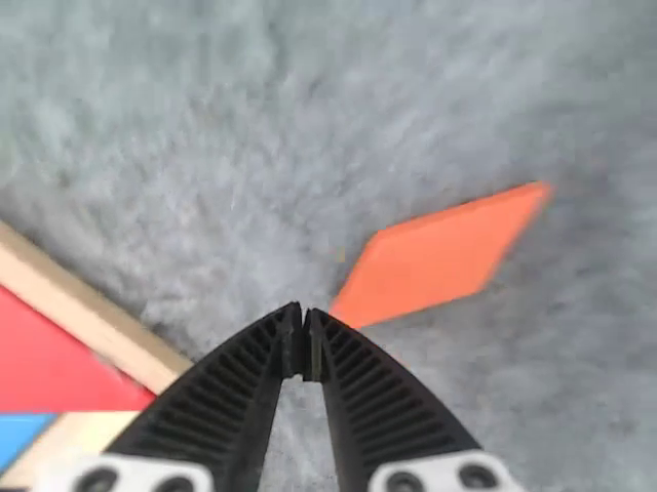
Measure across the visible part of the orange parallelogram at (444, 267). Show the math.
Real size ≈ 2.9 cm
Edges: (428, 213), (454, 298)
Size in pixels = √((454 - 428)² + (298 - 213)²) = 89 px
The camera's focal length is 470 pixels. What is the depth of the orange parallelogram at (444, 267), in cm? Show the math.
Distance = focal length × real size / size in pixels = 470 × 2.9 / 89 = 15.3 cm
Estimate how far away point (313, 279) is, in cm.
14.8
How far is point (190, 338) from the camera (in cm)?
15.1
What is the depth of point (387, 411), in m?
0.090
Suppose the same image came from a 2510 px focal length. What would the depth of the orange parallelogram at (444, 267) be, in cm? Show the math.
Distance = focal length × real size / size in pixels = 2510 × 2.9 / 89 = 81.8 cm
